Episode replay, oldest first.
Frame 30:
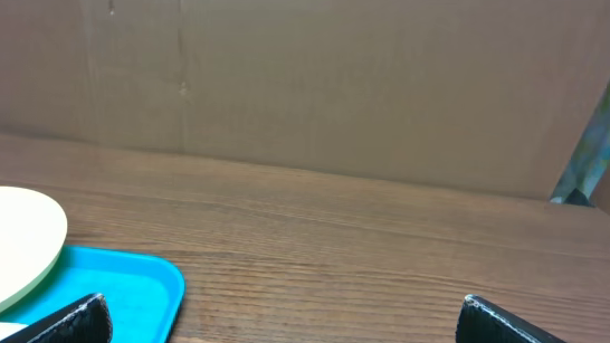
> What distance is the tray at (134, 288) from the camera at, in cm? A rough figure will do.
It's roughly 32 cm from the lens.
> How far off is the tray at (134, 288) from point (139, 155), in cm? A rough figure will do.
roughly 33 cm
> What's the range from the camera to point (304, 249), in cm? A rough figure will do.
Approximately 42 cm.
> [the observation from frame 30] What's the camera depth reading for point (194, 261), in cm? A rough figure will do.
Estimated at 38 cm.
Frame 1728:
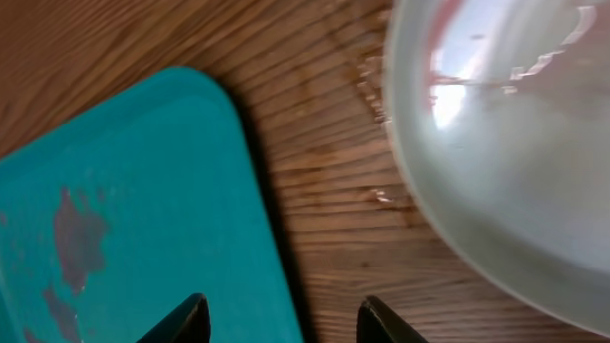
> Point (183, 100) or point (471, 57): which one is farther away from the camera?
I think point (183, 100).
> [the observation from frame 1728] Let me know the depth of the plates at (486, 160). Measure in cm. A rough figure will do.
Around 16 cm.
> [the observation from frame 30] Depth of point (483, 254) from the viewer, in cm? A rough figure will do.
Estimated at 47 cm.
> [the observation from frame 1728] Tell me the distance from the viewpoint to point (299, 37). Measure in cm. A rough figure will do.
Point (299, 37) sits about 20 cm away.
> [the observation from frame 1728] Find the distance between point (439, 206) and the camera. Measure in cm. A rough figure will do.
16 cm.
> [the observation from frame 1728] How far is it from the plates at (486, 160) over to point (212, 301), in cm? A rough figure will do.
Around 19 cm.
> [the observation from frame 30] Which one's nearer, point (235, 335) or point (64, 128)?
The closer one is point (235, 335).
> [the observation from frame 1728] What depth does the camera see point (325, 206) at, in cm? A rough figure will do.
Roughly 20 cm from the viewpoint.
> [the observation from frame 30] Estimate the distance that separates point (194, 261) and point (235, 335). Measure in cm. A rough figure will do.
roughly 11 cm
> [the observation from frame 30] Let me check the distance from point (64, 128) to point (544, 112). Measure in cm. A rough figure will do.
My estimate is 79 cm.
